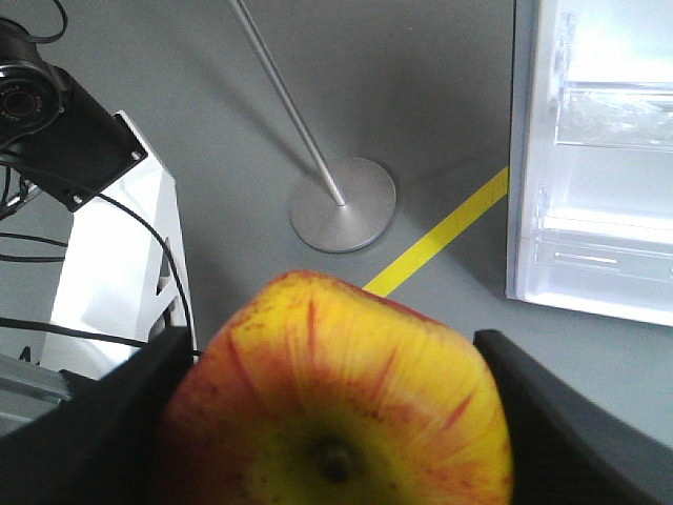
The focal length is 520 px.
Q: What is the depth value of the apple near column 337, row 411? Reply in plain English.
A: Looks like 8.9 centimeters.
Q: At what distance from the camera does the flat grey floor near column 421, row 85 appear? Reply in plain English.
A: I'd say 138.8 centimeters.
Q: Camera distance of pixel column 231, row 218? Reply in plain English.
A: 135.5 centimeters, roughly.
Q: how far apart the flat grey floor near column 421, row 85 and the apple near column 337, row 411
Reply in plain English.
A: They're about 139.0 centimeters apart.
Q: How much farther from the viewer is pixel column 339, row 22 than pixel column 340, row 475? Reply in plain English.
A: It's 153.2 centimeters deeper.
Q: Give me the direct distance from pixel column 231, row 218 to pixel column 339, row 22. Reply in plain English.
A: Approximately 74.0 centimeters.
